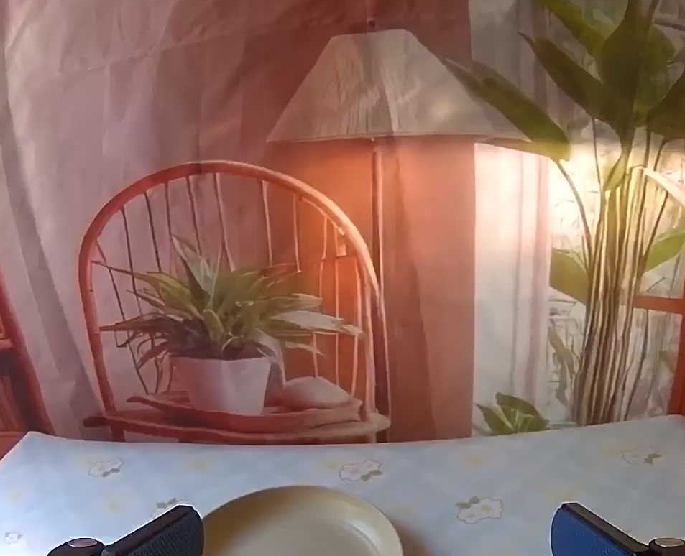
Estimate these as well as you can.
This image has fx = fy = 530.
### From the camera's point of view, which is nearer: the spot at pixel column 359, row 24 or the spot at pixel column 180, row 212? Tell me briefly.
That's the spot at pixel column 359, row 24.

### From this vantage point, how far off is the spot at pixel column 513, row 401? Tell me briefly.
Maybe 68.2 centimetres.

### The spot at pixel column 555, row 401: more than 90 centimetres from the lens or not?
no

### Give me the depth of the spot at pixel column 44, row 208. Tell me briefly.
Estimated at 65.4 centimetres.

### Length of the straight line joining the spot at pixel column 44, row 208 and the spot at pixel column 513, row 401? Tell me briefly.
Close to 69.2 centimetres.

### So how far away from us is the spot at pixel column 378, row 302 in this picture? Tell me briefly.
Estimated at 65.3 centimetres.

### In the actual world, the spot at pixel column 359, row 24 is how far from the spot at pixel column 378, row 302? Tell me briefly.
approx 33.0 centimetres

